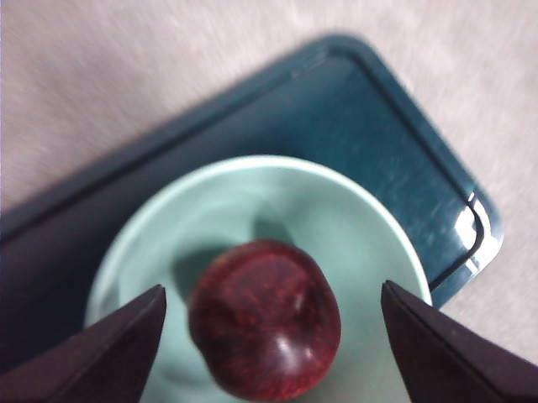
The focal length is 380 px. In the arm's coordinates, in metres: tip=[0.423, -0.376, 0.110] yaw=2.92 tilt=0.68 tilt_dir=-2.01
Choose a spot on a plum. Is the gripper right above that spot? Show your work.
Plum: at (266, 317)
Where the gripper would land: (271, 296)
Error right in the picture: about -0.002 m
Error up in the picture: about -0.008 m
Picture right, in the arm's axes = (cos(yaw), sin(yaw)) = (cos(2.92), sin(2.92)) = (-0.976, 0.220)
Picture up, in the arm's axes = (-sin(yaw), cos(yaw)) = (-0.220, -0.976)
Move = error right * picture right + error up * picture up = -0.002 * (-0.976, 0.220) + (-0.008) * (-0.220, -0.976) = (0.004, 0.007) m
New position = tip + move = (0.423, -0.376) + (0.004, 0.007) = (0.427, -0.369) m
Length of the move = sqrt(0.004^2 + 0.007^2) = 0.008 m
Lined up (within 0.02 m)? 0.008 < 0.02, so yes
